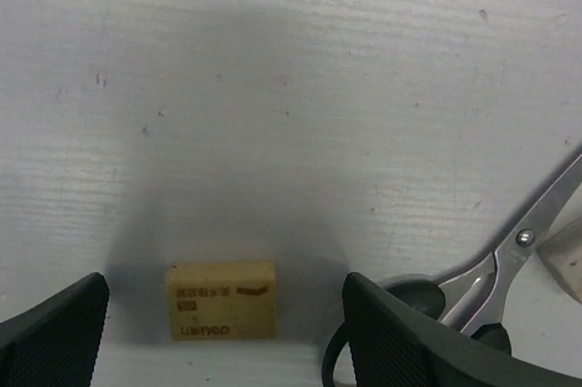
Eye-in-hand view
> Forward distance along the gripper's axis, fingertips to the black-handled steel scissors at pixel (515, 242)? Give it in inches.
Approximately 0.4 in.
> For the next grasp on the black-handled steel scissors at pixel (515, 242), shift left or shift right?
Confirmed: right.
